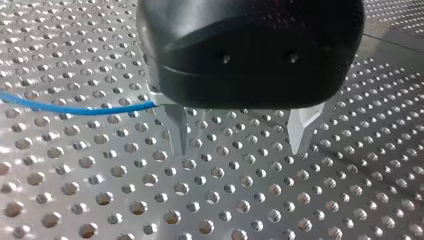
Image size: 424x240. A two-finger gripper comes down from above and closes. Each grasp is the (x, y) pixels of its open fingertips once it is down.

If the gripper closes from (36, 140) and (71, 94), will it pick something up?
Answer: Yes

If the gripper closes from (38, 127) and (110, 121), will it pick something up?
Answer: No

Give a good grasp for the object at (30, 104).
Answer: [[58, 148], [90, 103]]

